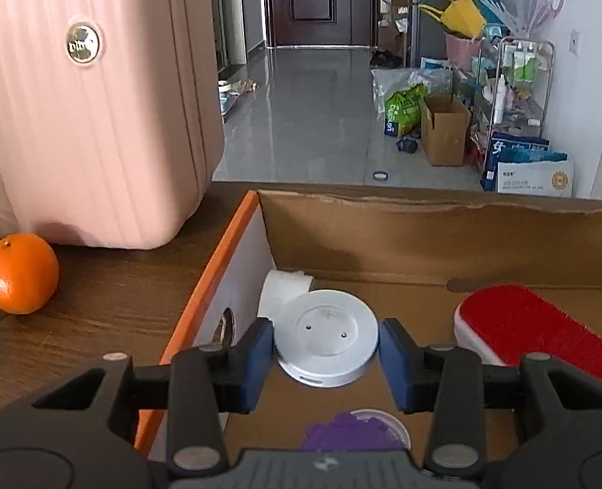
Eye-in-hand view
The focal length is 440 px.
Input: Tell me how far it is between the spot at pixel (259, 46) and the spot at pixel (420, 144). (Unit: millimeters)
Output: 2735 mm
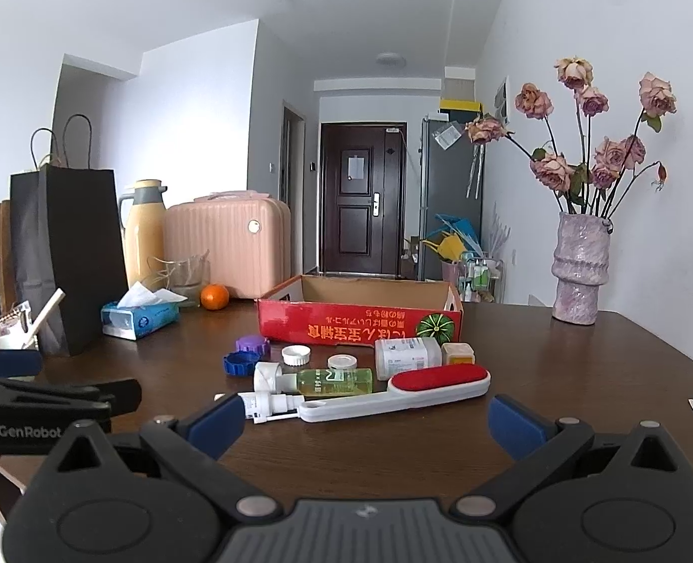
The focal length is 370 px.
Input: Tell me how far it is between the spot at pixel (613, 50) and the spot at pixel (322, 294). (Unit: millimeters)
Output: 1115 mm
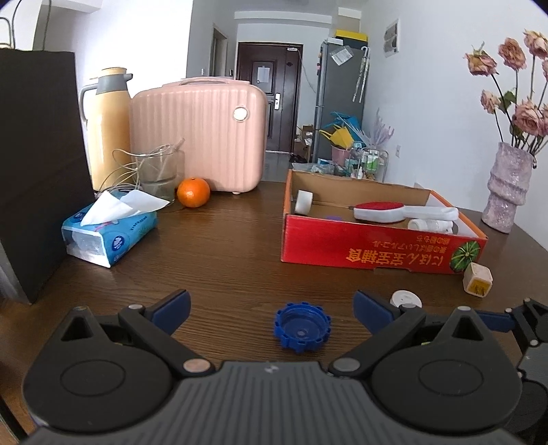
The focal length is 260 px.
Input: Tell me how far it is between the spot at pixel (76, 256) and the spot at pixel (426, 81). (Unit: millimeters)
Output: 1883 mm
